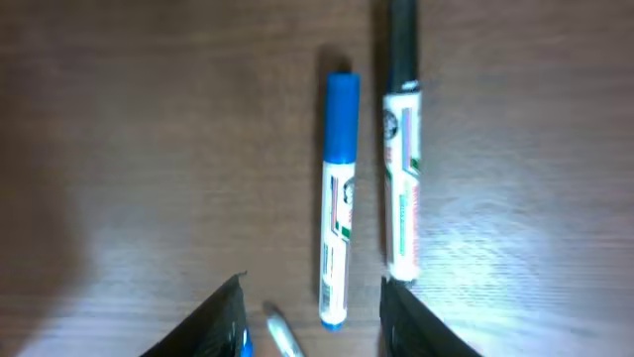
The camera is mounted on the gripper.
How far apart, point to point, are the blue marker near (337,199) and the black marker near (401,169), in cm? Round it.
3 cm.

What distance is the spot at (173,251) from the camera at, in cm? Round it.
18 cm.

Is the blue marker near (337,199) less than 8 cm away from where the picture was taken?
No.

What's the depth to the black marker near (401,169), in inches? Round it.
6 in.

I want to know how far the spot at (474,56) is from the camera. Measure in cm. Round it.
14 cm.

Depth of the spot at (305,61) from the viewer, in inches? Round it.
6 in.

